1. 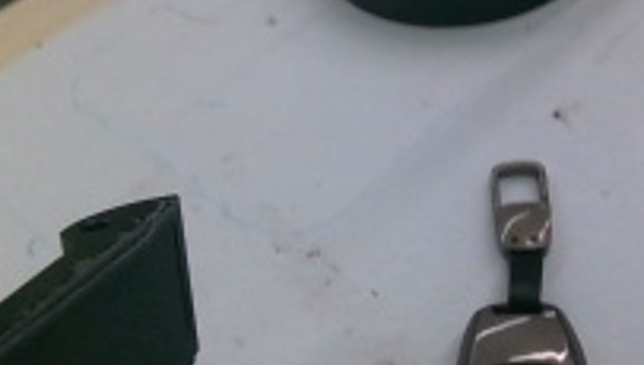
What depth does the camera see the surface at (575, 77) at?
about 29.0 cm
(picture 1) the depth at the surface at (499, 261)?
about 24.2 cm
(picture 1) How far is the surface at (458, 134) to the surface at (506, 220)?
about 5.4 cm
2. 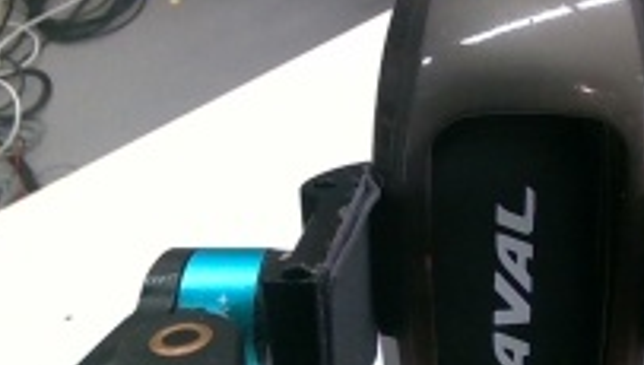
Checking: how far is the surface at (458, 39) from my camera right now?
about 7.7 cm
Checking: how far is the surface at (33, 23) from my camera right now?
about 136.9 cm
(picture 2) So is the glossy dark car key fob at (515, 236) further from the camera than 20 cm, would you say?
no
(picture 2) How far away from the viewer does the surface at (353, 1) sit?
about 127.2 cm
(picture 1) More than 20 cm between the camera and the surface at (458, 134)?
yes
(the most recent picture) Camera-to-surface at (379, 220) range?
about 8.6 cm
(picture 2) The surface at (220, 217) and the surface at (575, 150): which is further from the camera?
the surface at (220, 217)
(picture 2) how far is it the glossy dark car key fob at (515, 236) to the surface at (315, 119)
about 26.4 cm
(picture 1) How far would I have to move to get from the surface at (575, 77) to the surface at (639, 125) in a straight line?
about 3.8 cm
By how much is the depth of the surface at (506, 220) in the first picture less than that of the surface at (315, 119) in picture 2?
9.7 cm
